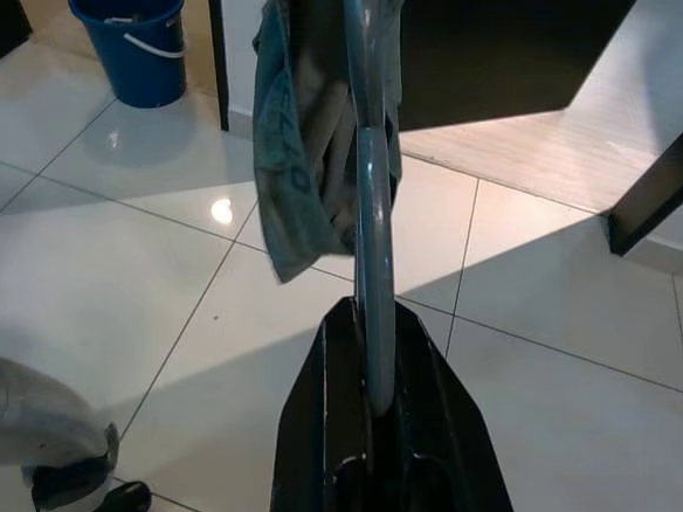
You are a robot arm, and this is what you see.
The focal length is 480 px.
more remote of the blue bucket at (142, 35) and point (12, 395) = The blue bucket at (142, 35).
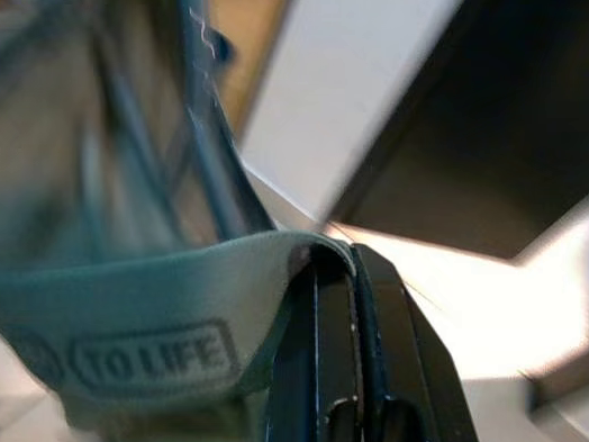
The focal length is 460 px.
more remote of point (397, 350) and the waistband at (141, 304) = The waistband at (141, 304).
